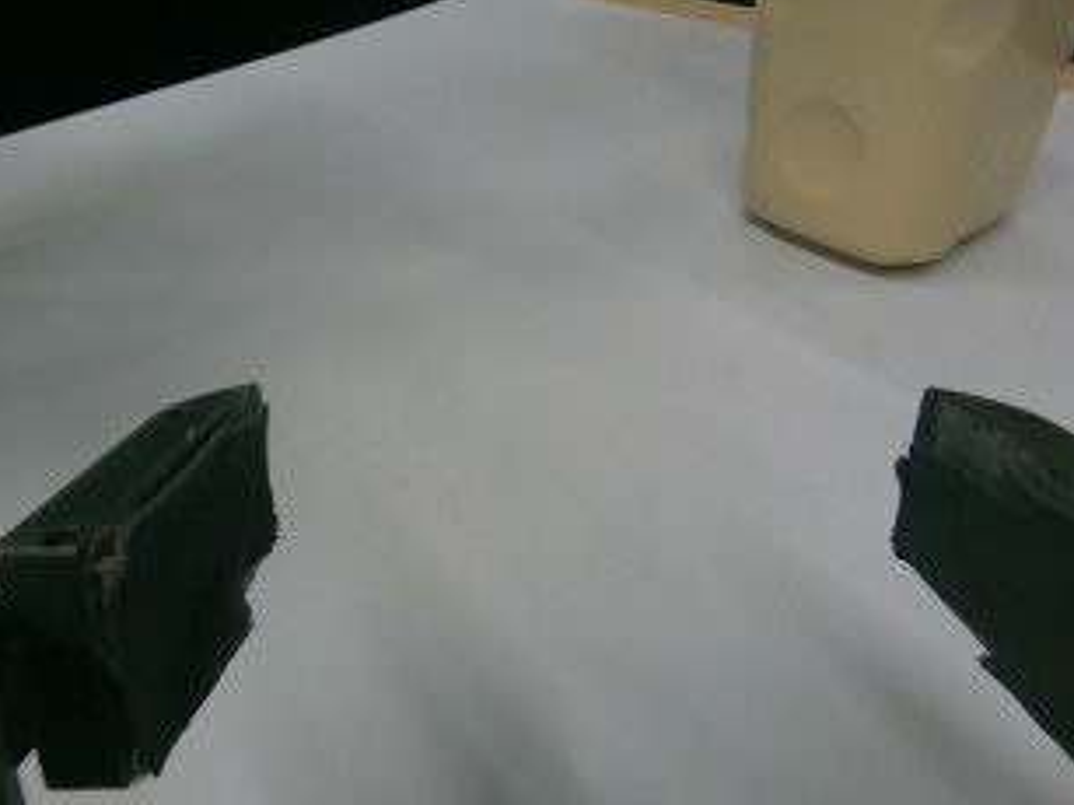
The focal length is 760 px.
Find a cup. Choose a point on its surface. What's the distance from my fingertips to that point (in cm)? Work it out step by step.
Where the fingertips would meet: at (566, 428), depth ≈ 11.2 cm
Cup: at (900, 96), depth ≈ 22.6 cm
Forward = object depth - fingertip depth = 22.6 - 11.2 = 11.4 cm
Right of the fingertips ≈ 10.9 cm
Down from the fingertips ≈ -9.2 cm
Straight-line distance = √(forward² + right² + down²) = √(11.4² + 10.9² + (-9.2)²) = 18.3 cm
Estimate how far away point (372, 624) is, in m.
0.184
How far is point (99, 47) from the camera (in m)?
0.713
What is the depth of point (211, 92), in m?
0.508
